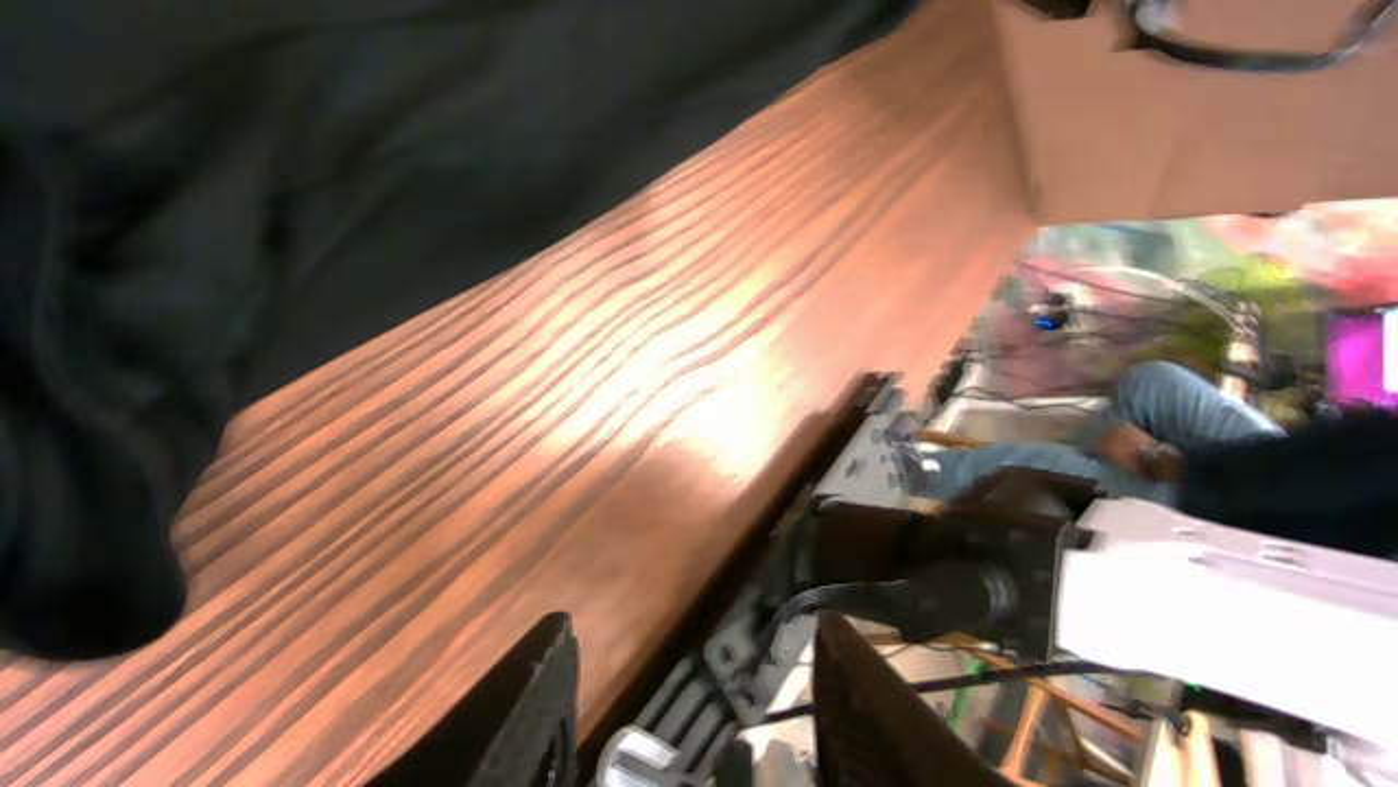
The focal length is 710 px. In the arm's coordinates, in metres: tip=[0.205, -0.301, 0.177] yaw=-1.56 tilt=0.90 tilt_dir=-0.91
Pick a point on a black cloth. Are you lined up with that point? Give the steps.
Black cloth: at (261, 178)
Spot straight below the gripper: (281, 507)
Offset right in the image: about -0.010 m
Offset up in the image: about 0.107 m
Image right, in the arm's axes = (cos(yaw), sin(yaw)) = (cos(-1.56), sin(-1.56)) = (0.011, -1.000)
Image up, in the arm's axes = (-sin(yaw), cos(yaw)) = (1.000, 0.011)
Move = offset right * image right + offset up * image up = -0.010 * (0.011, -1.000) + 0.107 * (1.000, 0.011) = (0.107, 0.011) m
New position = tip + move = (0.205, -0.301) + (0.107, 0.011) = (0.312, -0.290) m
Distance to move = sqrt(0.107^2 + 0.011^2) = 0.108 m
Lined up (within 0.02 m)? 0.108 >= 0.02, so no
